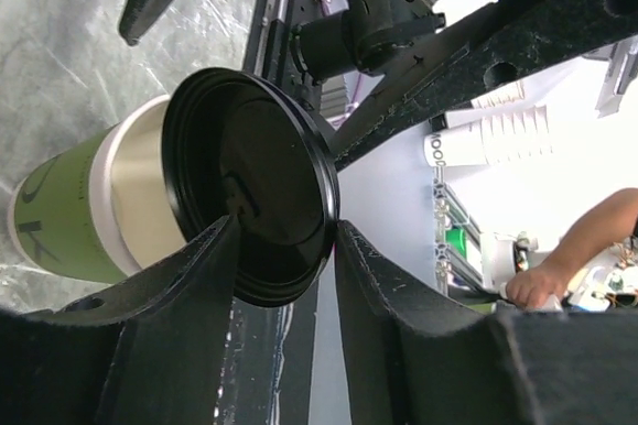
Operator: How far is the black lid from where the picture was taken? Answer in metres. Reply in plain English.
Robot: 0.161 meters or so.
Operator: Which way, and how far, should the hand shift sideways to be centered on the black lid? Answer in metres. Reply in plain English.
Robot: Maybe 0.015 meters to the left.
